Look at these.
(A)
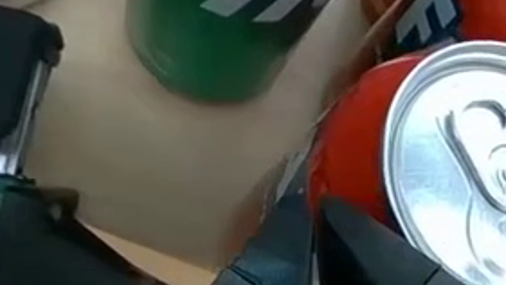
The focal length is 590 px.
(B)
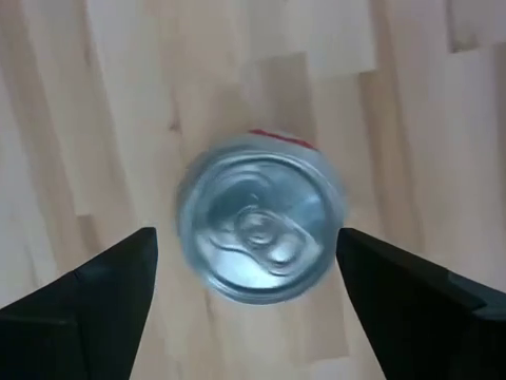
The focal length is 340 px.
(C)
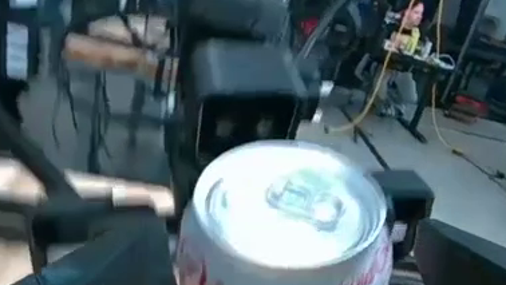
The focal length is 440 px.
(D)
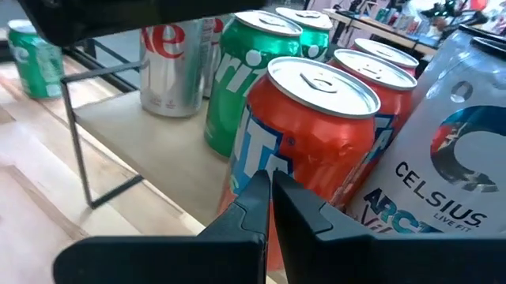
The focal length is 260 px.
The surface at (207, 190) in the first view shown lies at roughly 9 inches from the camera.
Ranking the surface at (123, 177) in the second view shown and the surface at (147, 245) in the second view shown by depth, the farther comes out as the surface at (123, 177) in the second view shown.
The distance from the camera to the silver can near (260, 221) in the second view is 4 inches.
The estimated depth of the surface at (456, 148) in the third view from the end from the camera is 9 inches.
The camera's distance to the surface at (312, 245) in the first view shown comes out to 3 inches.
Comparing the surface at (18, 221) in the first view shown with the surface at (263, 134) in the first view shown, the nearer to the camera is the surface at (18, 221) in the first view shown.
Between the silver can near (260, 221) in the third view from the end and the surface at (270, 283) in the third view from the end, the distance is 1 inch.
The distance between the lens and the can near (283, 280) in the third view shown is 4 inches.
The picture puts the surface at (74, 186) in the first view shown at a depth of 8 inches.
